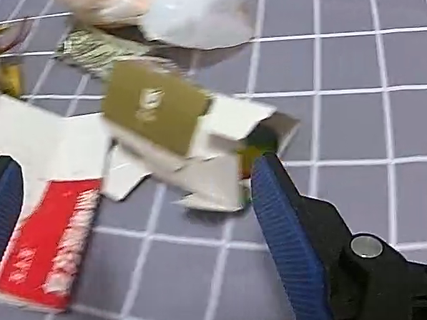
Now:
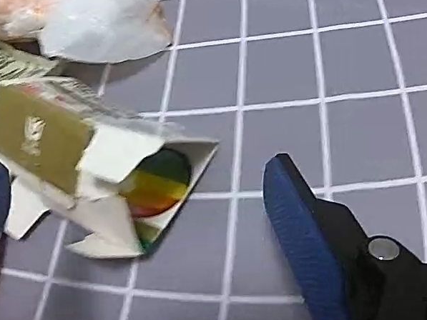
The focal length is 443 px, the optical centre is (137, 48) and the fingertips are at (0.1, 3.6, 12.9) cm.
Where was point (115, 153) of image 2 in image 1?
[233, 119]
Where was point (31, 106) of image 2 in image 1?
[149, 79]
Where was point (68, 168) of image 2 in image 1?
[183, 132]
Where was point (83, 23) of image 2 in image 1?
[181, 12]
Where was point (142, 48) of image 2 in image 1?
[230, 38]
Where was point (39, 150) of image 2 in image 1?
[155, 117]
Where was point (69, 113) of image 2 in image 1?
[190, 85]
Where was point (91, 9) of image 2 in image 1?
[187, 1]
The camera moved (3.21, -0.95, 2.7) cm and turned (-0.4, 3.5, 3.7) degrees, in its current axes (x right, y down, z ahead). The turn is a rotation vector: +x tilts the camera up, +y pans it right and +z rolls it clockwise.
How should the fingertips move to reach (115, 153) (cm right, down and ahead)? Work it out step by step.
Same point in image 1: (233, 119)
Lens distortion: small
Without the rotation = (233, 119) rotated by (0.4, -3.5, -3.7) degrees = (209, 110)
Disparity in x = 209 - 115 = 94 px
Pixels from centre = 209 - 137 = 72 px
Depth = (focal length * move right - pixels from centre * move ahead) / disparity = (443 * 3.21 - 72 * 2.7) / 94 = (1422.03 - 194.4) / 94 = 1227.63 / 94 = 13.1 cm
Right of the camera = (x - centre x) * depth / focal length = (115 - 137) * 13.1 / 443 = -0.7 cm
Down from the camera = (y - centre y) * depth / focal length = (153 - 48) * 13.1 / 443 = 3.1 cm
Offset = (right, down, depth) - fingertips = (-0.7, 3.1, 13.1) - (0.1, 3.6, 12.9) = (-0.8, -0.5, 0.2) cm
Is that point where the fingertips would close? yes
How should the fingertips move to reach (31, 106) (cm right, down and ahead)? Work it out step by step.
Same point in image 1: (149, 79)
Lens distortion: small
Without the rotation = (149, 79) rotated by (0.4, -3.5, -3.7) degrees = (124, 76)
Disparity in x = 124 - 31 = 93 px
Pixels from centre = 124 - 137 = -13 px
Depth = (focal length * move right - pixels from centre * move ahead) / disparity = (443 * 3.21 - (-13) * 2.7) / 93 = (1422.03 - (-35.1)) / 93 = 1457.13 / 93 = 15.7 cm
Right of the camera = (x - centre x) * depth / focal length = (31 - 137) * 15.7 / 443 = -3.8 cm
Down from the camera = (y - centre y) * depth / focal length = (106 - 48) * 15.7 / 443 = 2.1 cm
Offset = (right, down, depth) - fingertips = (-3.8, 2.1, 15.7) - (0.1, 3.6, 12.9) = (-3.9, -1.5, 2.8) cm
Is that point where the fingertips would close? no
